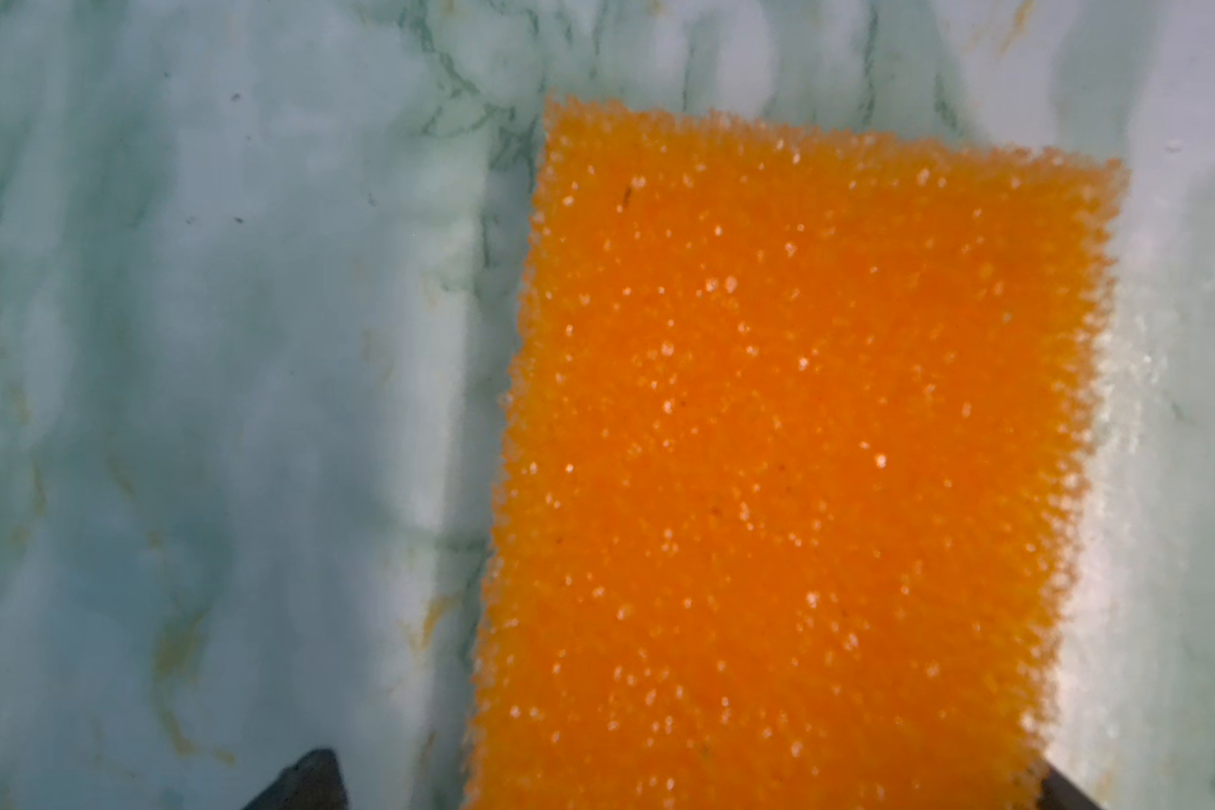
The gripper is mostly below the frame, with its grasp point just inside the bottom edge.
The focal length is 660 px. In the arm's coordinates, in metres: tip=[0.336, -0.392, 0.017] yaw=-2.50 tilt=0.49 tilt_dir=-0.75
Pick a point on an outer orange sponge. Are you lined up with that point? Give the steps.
Outer orange sponge: pixel (816, 311)
Going straight down, the gripper lands at: (658, 785)
Offset right in the image ≈ 0.020 m
Offset up in the image ≈ 0.061 m
Image right, in the arm's axes = (cos(yaw), sin(yaw)) = (cos(-2.50), sin(-2.50)) = (-0.801, -0.598)
Image up, in the arm's axes = (-sin(yaw), cos(yaw)) = (0.598, -0.801)
Move = offset right × image right + offset up × image up = 0.020 × (-0.801, -0.598) + 0.061 × (0.598, -0.801) = (0.020, -0.061) m
Target = tip + move = (0.336, -0.392) + (0.020, -0.061) = (0.356, -0.453) m
Distance to move = √(0.020² + (-0.061)²) = 0.064 m
Lined up (within 0.02 m)? 0.064 ≥ 0.02, so no
